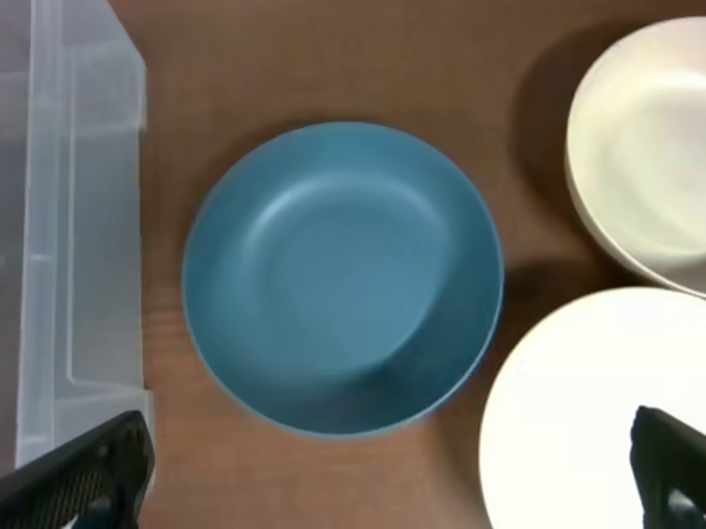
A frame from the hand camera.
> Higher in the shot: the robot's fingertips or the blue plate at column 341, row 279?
The blue plate at column 341, row 279 is higher in the shot.
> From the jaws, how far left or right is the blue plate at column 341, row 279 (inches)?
Something like 1.1 in to the left.
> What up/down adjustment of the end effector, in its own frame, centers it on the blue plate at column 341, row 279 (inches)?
The up/down offset of the blue plate at column 341, row 279 from the tool axis, in the end effector's frame, is 3.4 in down.
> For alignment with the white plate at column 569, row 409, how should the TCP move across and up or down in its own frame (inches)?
The gripper should go 5.0 in to the right and 6.0 in down.
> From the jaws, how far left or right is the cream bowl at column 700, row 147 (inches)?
Something like 9.7 in to the right.
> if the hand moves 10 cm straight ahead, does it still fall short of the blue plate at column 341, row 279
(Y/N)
Y
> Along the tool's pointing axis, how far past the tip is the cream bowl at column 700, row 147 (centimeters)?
I'd say 30.1 cm.
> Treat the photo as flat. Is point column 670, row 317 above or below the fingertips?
Point column 670, row 317 appears above the fingertips in the photo.
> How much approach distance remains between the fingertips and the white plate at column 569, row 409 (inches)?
7.1 in more.
